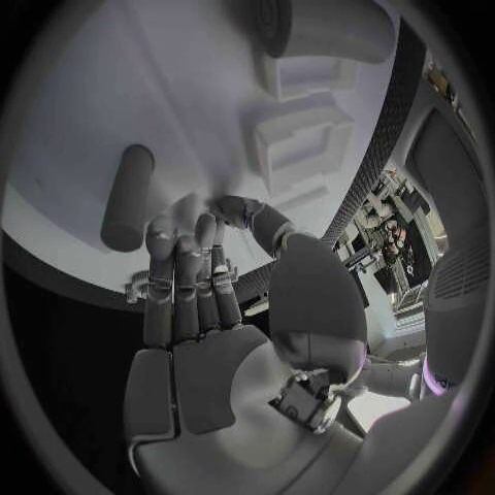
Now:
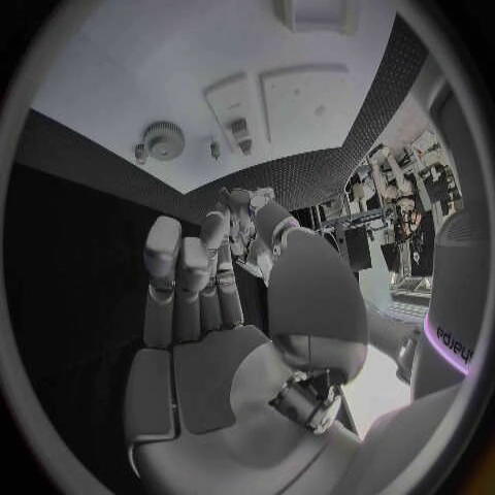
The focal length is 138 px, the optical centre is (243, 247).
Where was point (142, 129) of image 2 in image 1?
[129, 274]
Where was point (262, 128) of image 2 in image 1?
[245, 256]
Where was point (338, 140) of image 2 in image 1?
[320, 234]
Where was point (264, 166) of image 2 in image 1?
[251, 272]
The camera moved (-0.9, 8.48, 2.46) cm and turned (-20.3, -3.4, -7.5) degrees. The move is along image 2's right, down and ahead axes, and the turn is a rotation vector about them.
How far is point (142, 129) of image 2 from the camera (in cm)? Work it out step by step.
Match in image 1: (129, 274)
Lens distortion: too large to triangulate
Estimated depth ~ 13.2 cm
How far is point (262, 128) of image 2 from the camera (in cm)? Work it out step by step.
Match in image 1: (245, 256)
Lens distortion: too large to triangulate
Estimated depth ~ 18.4 cm
